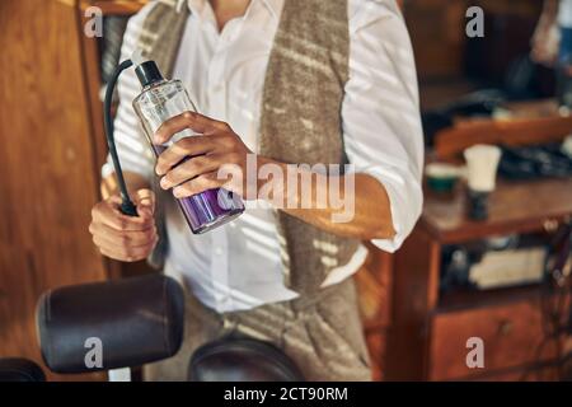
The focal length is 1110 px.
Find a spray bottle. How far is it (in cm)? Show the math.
Position in the image: (151, 118)
Opposite edges: (125, 61), (211, 229)
Apparent span = sqrt((211 - 125)**2 + (229 - 61)**2) = 189 px
Actual span ~ 22.0 cm
Depth = focal length * actual span / apparent span = 1110 * 22.0 / 189 = 129.2 cm
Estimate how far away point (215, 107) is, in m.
1.549
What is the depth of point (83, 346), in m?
1.456
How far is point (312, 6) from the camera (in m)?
1.486
